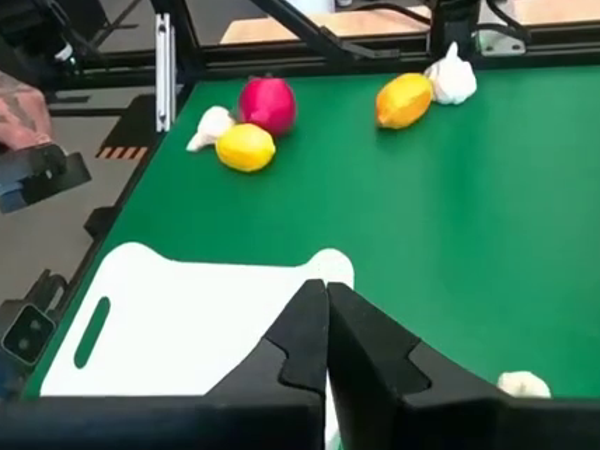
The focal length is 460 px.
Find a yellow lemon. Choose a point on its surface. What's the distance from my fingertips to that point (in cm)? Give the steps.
Where the fingertips would meet: pixel (331, 298), depth ≈ 10.9 cm
Yellow lemon: pixel (246, 146), depth ≈ 49.0 cm
Forward = object depth - fingertip depth = 49.0 - 10.9 = 38.1 cm
Right of the fingertips ≈ -5.5 cm
Down from the fingertips ≈ -9.8 cm
Distance = √(forward² + right² + down²) = √(38.1² + (-5.5)² + (-9.8)²) = 39.7 cm
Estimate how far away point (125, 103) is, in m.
2.360
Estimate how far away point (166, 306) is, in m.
0.401
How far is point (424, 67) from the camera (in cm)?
58.8
